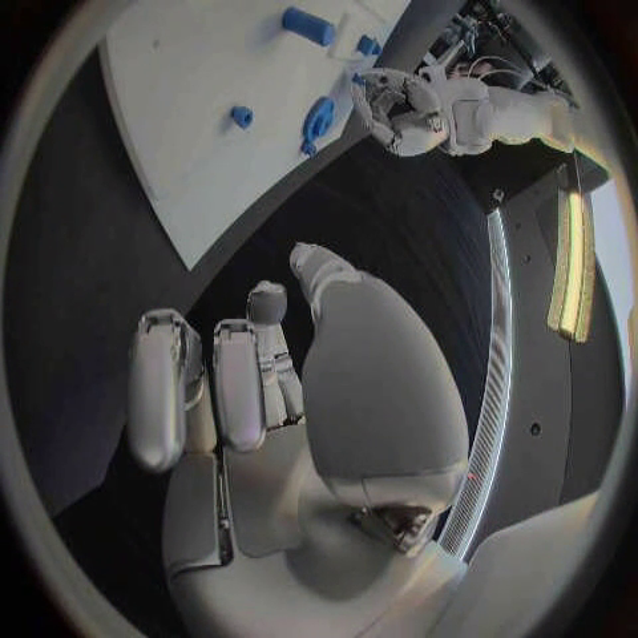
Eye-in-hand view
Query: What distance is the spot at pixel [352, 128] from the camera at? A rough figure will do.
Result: 0.35 meters.
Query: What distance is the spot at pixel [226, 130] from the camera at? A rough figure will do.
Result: 0.11 meters.
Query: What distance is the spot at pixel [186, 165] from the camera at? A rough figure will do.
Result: 0.10 meters.
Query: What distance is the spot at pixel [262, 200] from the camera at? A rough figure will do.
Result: 0.26 meters.
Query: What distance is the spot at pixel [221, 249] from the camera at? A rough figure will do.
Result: 0.24 meters.
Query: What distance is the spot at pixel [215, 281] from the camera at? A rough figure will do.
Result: 0.28 meters.
